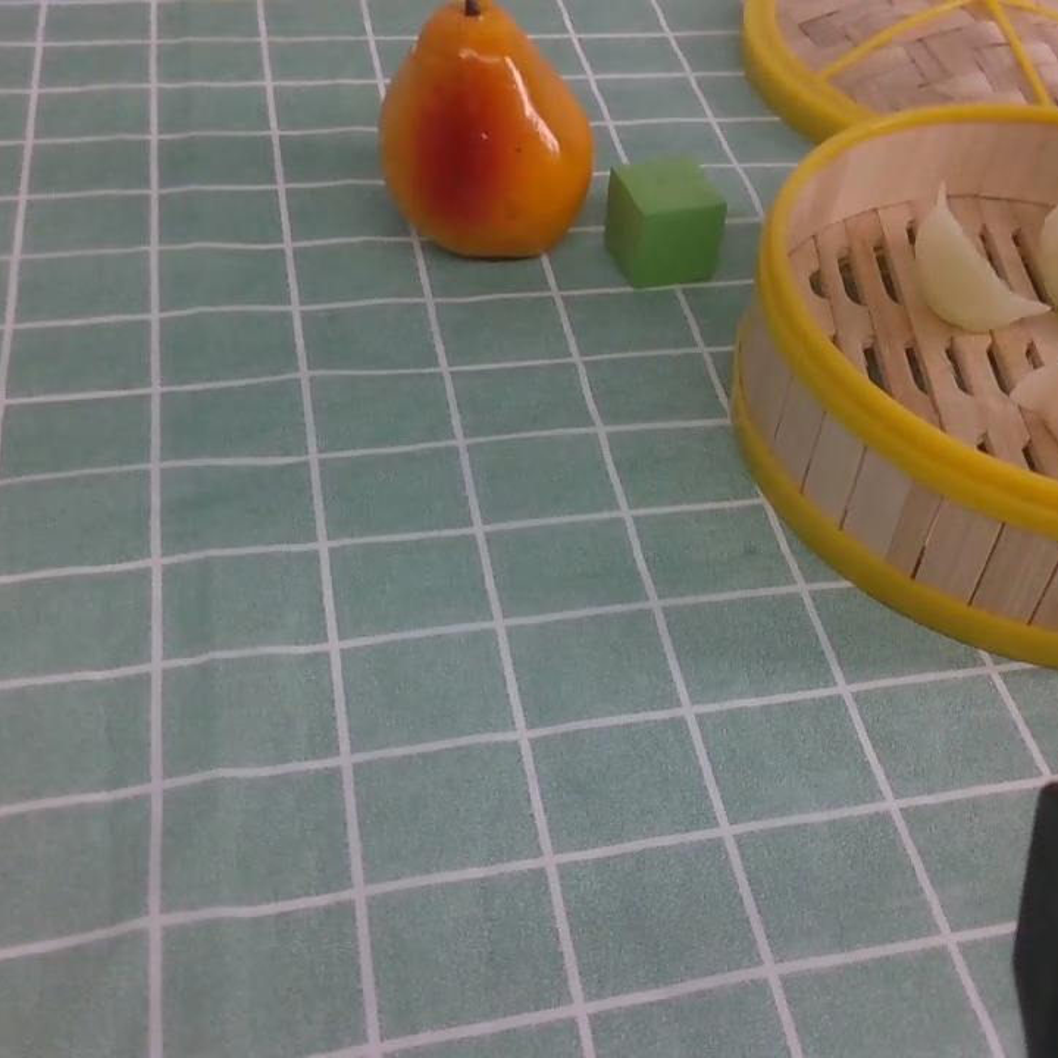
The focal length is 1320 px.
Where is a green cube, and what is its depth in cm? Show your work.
Location: (664, 218)
Opposite edges: (666, 159), (666, 284)
Span in pixels = 284 − 159 = 125 px
True span ≈ 4.8 cm
Depth = focal length × true span ÷ span in pixels = 1320 × 4.8 ÷ 125 = 50.7 cm
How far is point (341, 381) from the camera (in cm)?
45.7
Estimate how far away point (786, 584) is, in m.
0.411
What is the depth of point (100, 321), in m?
0.469
